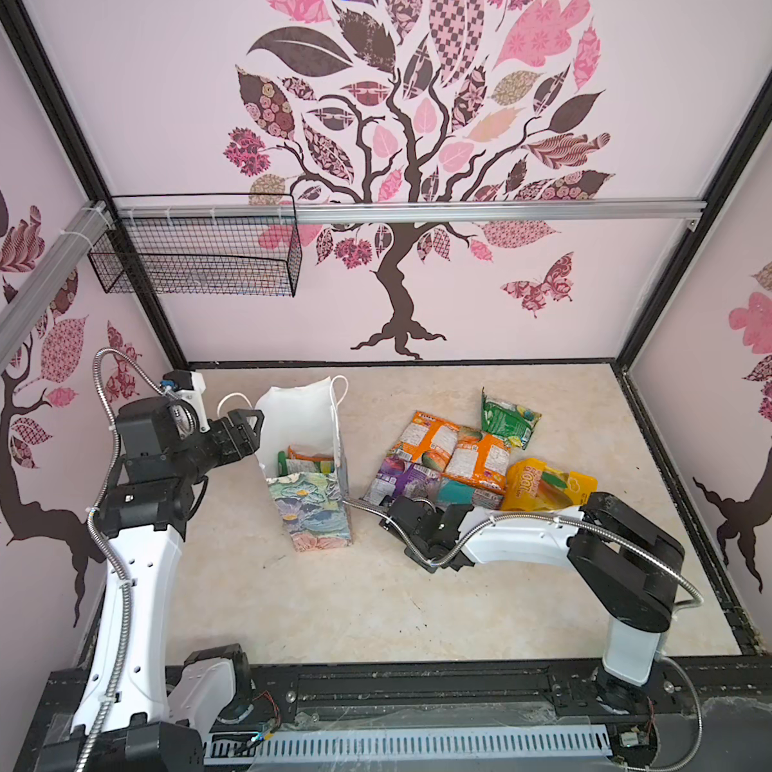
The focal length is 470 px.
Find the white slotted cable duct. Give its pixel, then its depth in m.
(585, 740), 0.721 m
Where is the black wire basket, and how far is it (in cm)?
(261, 259), 83.0 cm
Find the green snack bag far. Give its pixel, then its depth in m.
(515, 424), 1.057 m
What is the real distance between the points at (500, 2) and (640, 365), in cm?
90.5
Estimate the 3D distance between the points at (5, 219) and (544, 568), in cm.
106.8
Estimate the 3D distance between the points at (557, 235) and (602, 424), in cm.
44.6
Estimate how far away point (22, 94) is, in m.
0.729
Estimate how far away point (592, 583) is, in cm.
49.0
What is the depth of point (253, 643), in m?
0.813
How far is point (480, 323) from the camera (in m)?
1.207
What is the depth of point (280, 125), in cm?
82.8
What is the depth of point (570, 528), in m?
0.512
